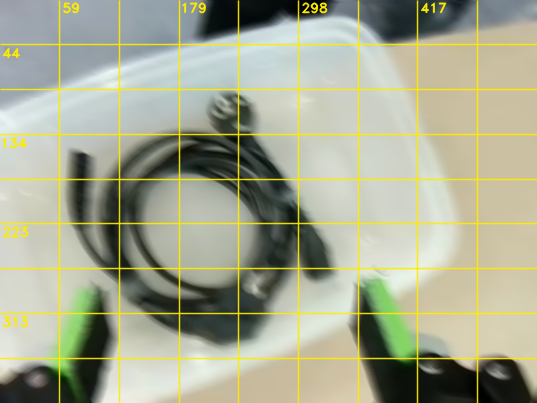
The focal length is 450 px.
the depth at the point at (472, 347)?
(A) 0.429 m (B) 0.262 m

(A)

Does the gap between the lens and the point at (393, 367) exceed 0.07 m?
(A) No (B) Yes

(B)

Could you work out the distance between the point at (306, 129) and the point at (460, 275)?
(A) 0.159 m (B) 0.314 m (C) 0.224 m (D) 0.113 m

(C)

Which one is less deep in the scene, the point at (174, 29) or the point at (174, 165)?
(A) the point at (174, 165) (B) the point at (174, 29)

(A)

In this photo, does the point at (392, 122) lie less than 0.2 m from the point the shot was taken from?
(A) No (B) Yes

(A)

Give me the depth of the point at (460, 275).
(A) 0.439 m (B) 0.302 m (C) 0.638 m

(A)

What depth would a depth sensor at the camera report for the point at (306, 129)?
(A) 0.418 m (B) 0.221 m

(A)

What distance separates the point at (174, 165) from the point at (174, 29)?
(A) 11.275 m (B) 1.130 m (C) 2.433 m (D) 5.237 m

(B)

